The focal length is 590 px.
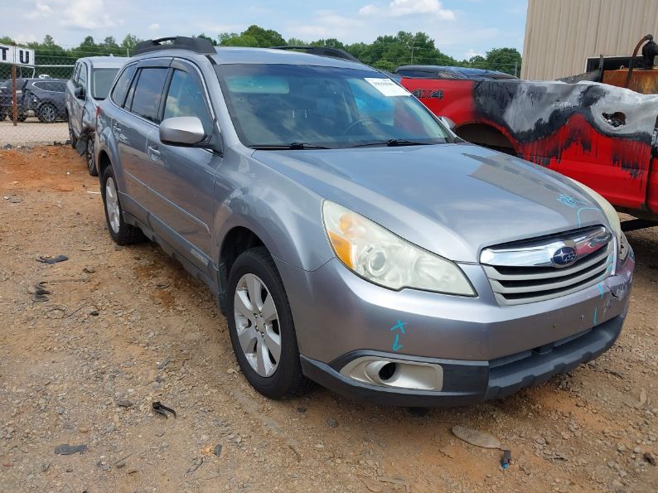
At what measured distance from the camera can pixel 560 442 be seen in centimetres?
274

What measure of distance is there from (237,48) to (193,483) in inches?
113

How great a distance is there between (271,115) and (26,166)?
836 cm

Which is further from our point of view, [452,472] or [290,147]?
[290,147]

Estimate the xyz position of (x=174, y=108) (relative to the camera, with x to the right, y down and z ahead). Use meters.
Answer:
(-1.05, -0.94, 4.02)

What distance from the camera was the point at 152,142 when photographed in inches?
165

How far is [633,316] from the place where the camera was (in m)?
4.19

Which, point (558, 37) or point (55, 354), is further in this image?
point (558, 37)

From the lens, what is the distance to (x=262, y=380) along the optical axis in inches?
118

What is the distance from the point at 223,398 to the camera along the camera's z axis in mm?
3082

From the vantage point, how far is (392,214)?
2.47 meters

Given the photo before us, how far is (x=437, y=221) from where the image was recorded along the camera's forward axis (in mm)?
2450

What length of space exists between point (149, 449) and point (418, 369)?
4.23ft

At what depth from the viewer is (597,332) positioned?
2810mm

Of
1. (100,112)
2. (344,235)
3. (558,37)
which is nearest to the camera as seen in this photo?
(344,235)

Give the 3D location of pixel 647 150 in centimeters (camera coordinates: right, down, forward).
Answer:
(238, -72, 436)

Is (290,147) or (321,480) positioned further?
(290,147)

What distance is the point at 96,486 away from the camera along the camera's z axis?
8.02 ft

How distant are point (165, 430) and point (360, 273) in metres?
1.29

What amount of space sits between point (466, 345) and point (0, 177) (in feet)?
29.6

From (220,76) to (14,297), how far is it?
7.67ft

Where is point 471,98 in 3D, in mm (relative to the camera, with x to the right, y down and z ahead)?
(1436, -1489, 5898)

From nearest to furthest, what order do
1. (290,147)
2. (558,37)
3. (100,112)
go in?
(290,147), (100,112), (558,37)
